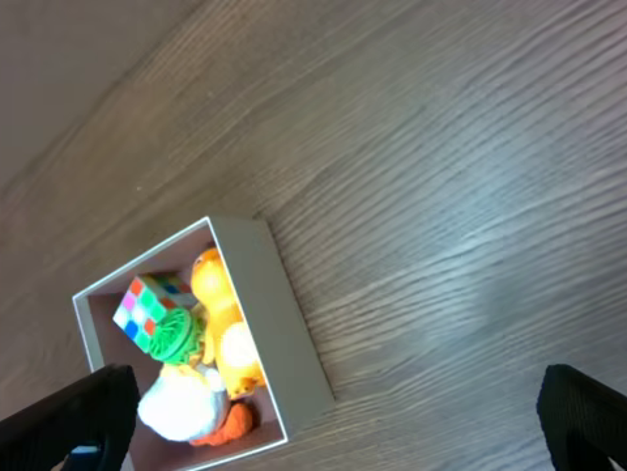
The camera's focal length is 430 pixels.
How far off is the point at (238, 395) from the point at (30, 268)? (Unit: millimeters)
433mm
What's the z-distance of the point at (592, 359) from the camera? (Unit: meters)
0.310m
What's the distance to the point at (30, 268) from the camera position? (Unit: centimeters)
62.4cm
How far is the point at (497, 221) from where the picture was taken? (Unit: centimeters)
34.3cm
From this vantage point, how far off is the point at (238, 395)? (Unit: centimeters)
37.4cm
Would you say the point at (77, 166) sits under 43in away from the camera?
yes
